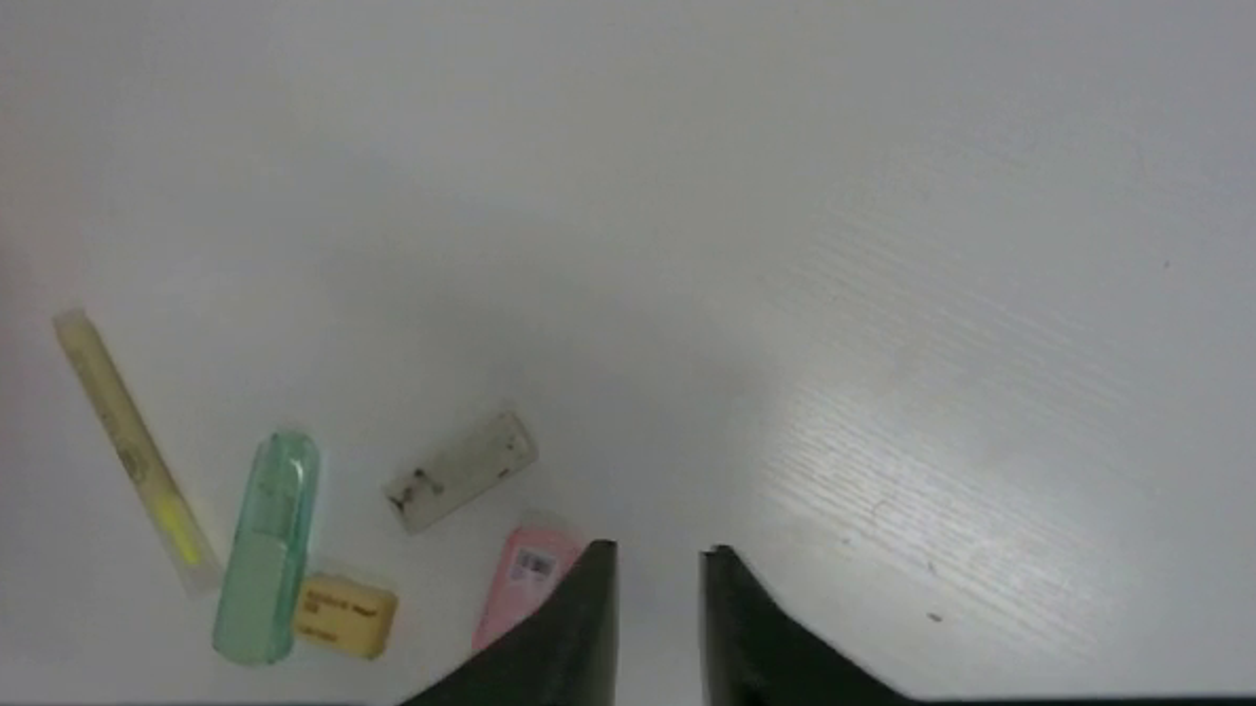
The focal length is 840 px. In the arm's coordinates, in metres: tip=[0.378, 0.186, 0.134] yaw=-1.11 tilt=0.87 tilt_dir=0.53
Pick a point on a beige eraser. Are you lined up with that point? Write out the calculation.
Beige eraser: pixel (341, 614)
Spot straight below the gripper: (700, 506)
Error right in the picture ≈ -0.128 m
Error up in the picture ≈ -0.038 m
Picture right, in the arm's axes = (cos(yaw), sin(yaw)) = (cos(-1.11), sin(-1.11)) = (0.445, -0.896)
Picture up, in the arm's axes = (-sin(yaw), cos(yaw)) = (0.896, 0.445)
Move = error right * picture right + error up * picture up = -0.128 * (0.445, -0.896) + (-0.038) * (0.896, 0.445) = (-0.091, 0.098) m
Target = tip + move = (0.378, 0.186) + (-0.091, 0.098) = (0.287, 0.284) m
Distance to move = sqrt((-0.091)^2 + 0.098^2) = 0.134 m
Lined up (within 0.02 m)? 0.134 >= 0.02, so no
